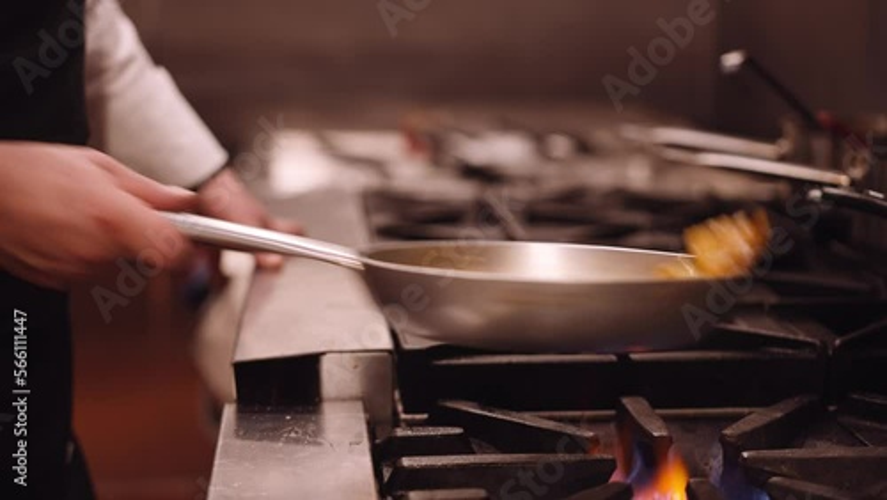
Estimate depth: the pan handle at pixel (x=261, y=240). Measure in inches. Answer in a sentence.
The camera is 46.4 inches from the pan handle at pixel (x=261, y=240).
What depth would a depth sensor at the camera report for the stainless steel frying pan at pixel (x=502, y=288) (inches)? Tell me briefly.
Looks like 45.9 inches.
What is the distance between the camera and the spot at (x=107, y=89) (inches)? Tell me briefly.
Approximately 69.1 inches.
How far is the stainless steel frying pan at pixel (x=502, y=288) away from the pan handle at pixel (x=261, y=240) (inches)? Answer in a sentence.
My estimate is 6.8 inches.
how far away is the spot at (x=861, y=245) from the camera in this shot
Measure in inches. Tell me briefly.
Depth: 62.8 inches.
How far away does the spot at (x=611, y=323) sit from the point where this was shot (inches)? Tell me briefly.
46.5 inches.
what is distance of the spot at (x=455, y=387) to the camera
Measure in inches. Tell me briefly.
46.7 inches or so.
